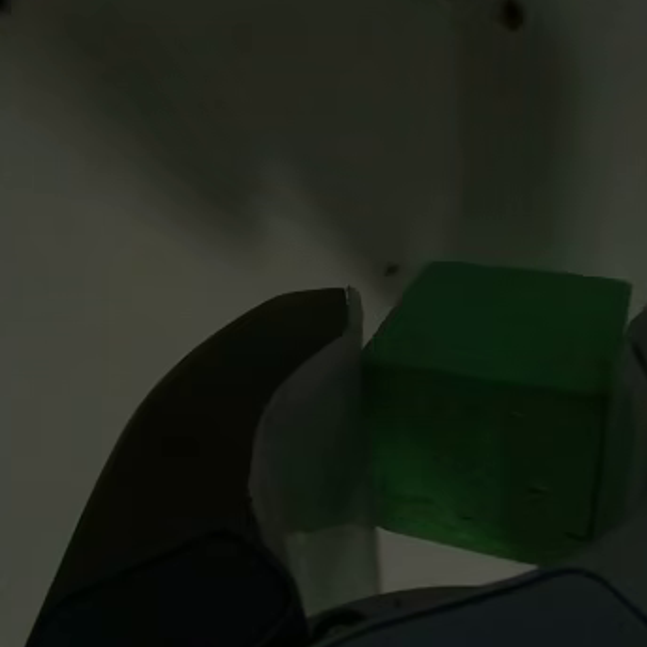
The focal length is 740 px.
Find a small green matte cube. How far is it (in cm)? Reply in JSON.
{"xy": [491, 367], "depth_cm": 10.7}
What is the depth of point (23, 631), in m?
0.351
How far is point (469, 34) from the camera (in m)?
0.137
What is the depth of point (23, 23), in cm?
16.9
